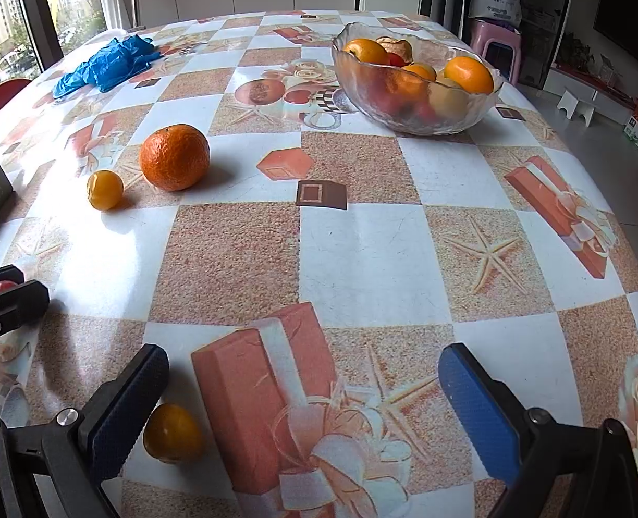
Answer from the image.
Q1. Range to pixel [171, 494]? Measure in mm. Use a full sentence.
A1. From where the picture was taken, pixel [171, 494] is about 79 mm away.

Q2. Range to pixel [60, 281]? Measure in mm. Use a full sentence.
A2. From where the picture was taken, pixel [60, 281] is about 124 mm away.

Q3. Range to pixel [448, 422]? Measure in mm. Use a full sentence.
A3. From where the picture was taken, pixel [448, 422] is about 99 mm away.

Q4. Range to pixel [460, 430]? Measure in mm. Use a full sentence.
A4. From where the picture was taken, pixel [460, 430] is about 97 mm away.

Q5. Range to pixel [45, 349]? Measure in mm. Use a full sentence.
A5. From where the picture was taken, pixel [45, 349] is about 103 mm away.

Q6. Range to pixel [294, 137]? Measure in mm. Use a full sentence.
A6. From where the picture was taken, pixel [294, 137] is about 192 mm away.

